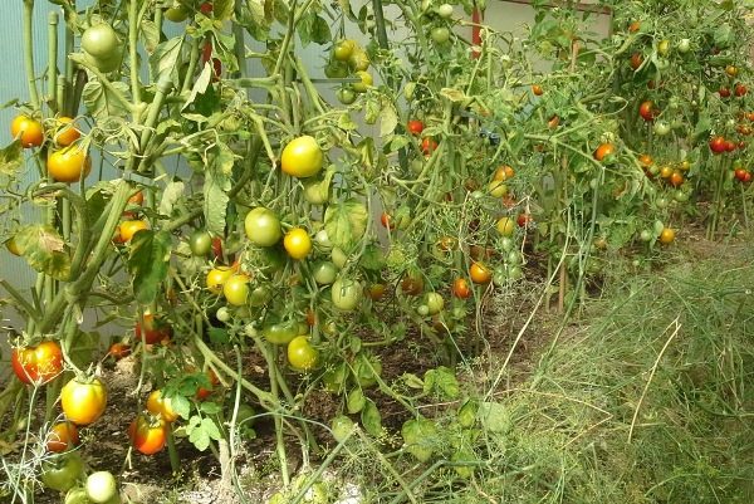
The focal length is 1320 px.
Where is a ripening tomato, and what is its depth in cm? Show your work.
Position in the image: (38, 362)
Edge pixels: (13, 367), (62, 357)
Span in the image = √((62 - 13)² + (367 - 357)²) = 50 px
Real span ≈ 6.3 cm
Depth = focal length · real span / span in the image = 1320 · 6.3 / 50 = 166.3 cm
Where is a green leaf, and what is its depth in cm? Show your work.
Position in the image: (148, 263)
Edge pixels: (143, 303), (152, 231)
Span in the image = √((152 - 143)² + (303 - 231)²) = 73 px
Real span ≈ 9.0 cm
Depth = focal length · real span / span in the image = 1320 · 9.0 / 73 = 162.7 cm
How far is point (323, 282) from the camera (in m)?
1.841
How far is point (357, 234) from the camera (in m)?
1.735
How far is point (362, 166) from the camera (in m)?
1.819
